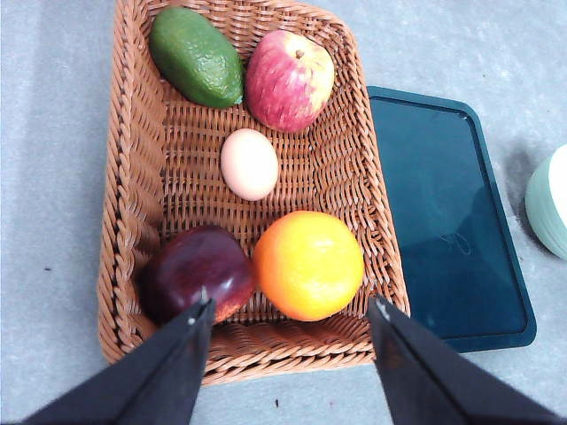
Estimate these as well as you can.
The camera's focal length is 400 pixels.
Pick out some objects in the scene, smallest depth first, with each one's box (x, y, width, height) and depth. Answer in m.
dark purple fruit: [138, 226, 117, 98]; 0.236 m
orange fruit: [253, 211, 111, 110]; 0.256 m
green avocado: [150, 7, 93, 101]; 0.295 m
red apple: [245, 30, 89, 102]; 0.299 m
brown wicker basket: [98, 0, 311, 383]; 0.306 m
dark teal tray: [369, 87, 167, 265]; 0.387 m

